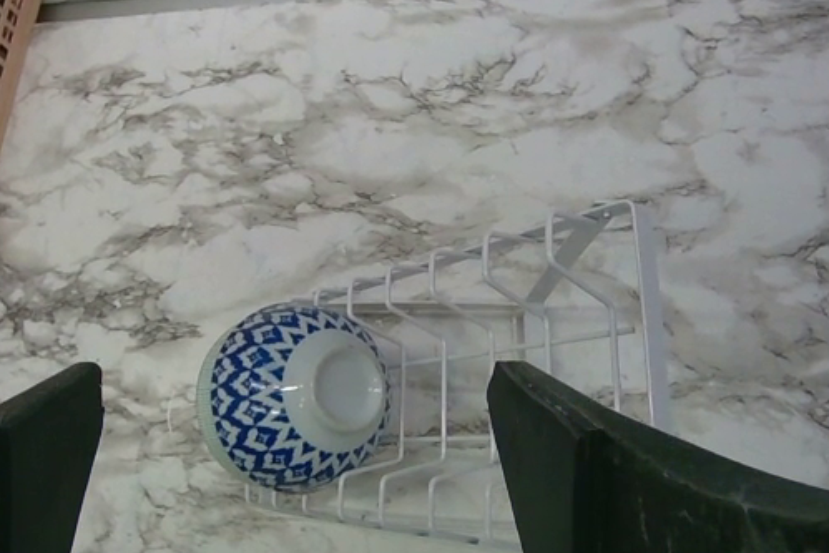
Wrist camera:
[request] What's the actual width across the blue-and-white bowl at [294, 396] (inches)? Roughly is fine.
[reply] Around 4 inches across.
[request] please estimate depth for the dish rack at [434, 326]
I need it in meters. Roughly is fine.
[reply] Somewhere near 0.50 meters.
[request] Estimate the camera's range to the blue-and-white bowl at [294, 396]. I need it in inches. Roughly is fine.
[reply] Roughly 14 inches.
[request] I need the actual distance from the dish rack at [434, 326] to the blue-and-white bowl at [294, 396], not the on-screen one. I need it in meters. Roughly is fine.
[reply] I get 0.18 meters.
